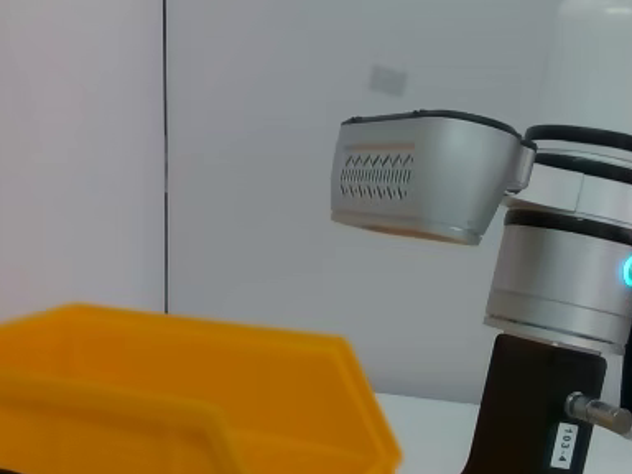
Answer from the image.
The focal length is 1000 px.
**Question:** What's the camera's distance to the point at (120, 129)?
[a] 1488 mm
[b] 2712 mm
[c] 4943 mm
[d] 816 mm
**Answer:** [d]

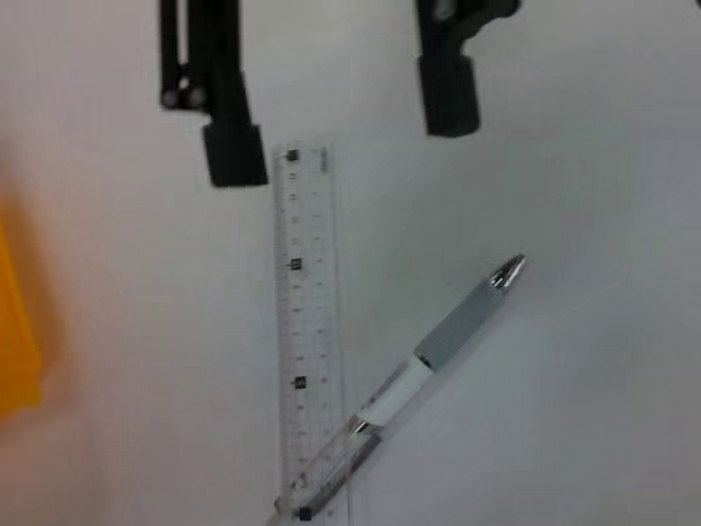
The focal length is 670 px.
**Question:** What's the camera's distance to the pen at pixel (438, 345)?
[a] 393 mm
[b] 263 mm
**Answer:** [b]

